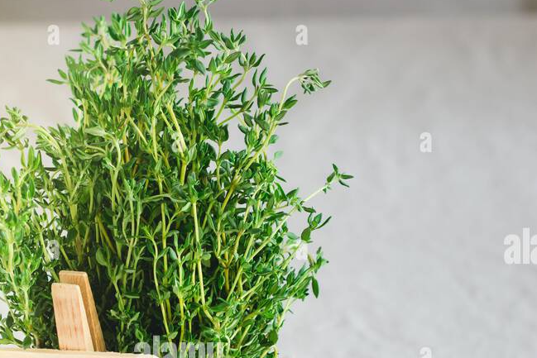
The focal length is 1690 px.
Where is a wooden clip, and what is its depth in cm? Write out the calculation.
Pixel: (88, 305)
Edge pixels: (73, 269), (103, 351)
Size in pixels = sqrt((103 - 73)^2 + (351 - 269)^2) = 87 px
Real size ≈ 4.0 cm
Depth = focal length * real size / size in pixels = 1690 * 4.0 / 87 = 77.7 cm
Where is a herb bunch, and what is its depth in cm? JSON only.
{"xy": [138, 199], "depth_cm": 75.6}
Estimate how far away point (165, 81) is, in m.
0.755
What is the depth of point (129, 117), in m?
0.750
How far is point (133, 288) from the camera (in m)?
0.784
